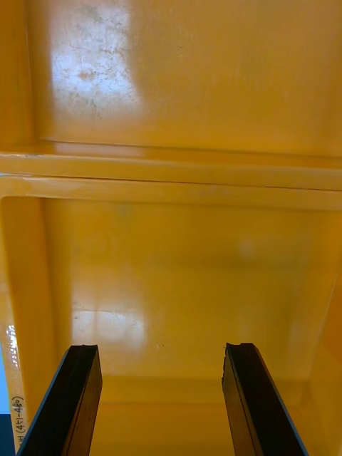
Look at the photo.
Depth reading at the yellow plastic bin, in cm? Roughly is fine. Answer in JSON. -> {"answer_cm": 19}
